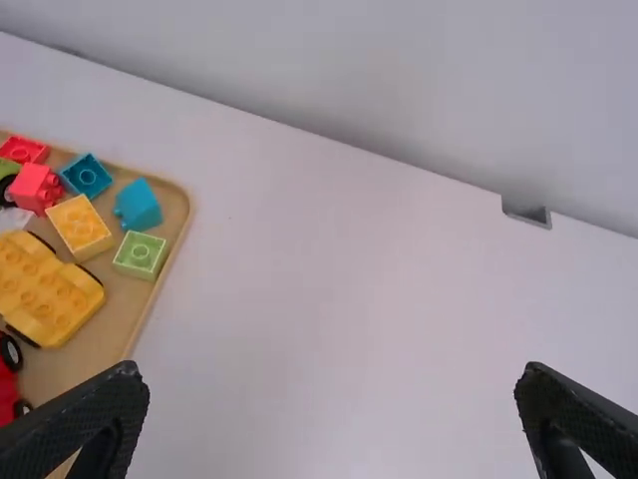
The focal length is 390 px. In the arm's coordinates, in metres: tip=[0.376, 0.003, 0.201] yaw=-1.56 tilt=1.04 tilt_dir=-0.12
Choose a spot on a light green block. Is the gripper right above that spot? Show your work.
Light green block: at (141, 254)
Going straight down, the gripper lands at: (259, 456)
Offset right in the picture ≈ -0.113 m
Offset up in the picture ≈ 0.145 m
Picture right, in the arm's axes = (cos(yaw), sin(yaw)) = (cos(-1.56), sin(-1.56)) = (0.011, -1.000)
Picture up, in the arm's axes = (-sin(yaw), cos(yaw)) = (1.000, 0.011)
Move = offset right · picture right + offset up · picture up = -0.113 · (0.011, -1.000) + 0.145 · (1.000, 0.011) = (0.144, 0.115) m
Target = tip + move = (0.376, 0.003) + (0.144, 0.115) = (0.520, 0.118) m
Distance to move = √(0.144² + 0.115²) = 0.184 m
Lined up (within 0.02 m)? 0.184 ≥ 0.02, so no
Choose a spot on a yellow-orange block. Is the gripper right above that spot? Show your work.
Yellow-orange block: at (81, 228)
Going straight down, the gripper lands at: (259, 456)
Offset right in the picture ≈ -0.161 m
Offset up in the picture ≈ 0.160 m
Picture right, in the arm's axes = (cos(yaw), sin(yaw)) = (cos(-1.56), sin(-1.56)) = (0.011, -1.000)
Picture up, in the arm's axes = (-sin(yaw), cos(yaw)) = (1.000, 0.011)
Move = offset right · picture right + offset up · picture up = -0.161 · (0.011, -1.000) + 0.160 · (1.000, 0.011) = (0.158, 0.163) m
Target = tip + move = (0.376, 0.003) + (0.158, 0.163) = (0.534, 0.166) m
Distance to move = √(0.158² + 0.163²) = 0.227 m
Lined up (within 0.02 m)? 0.227 ≥ 0.02, so no
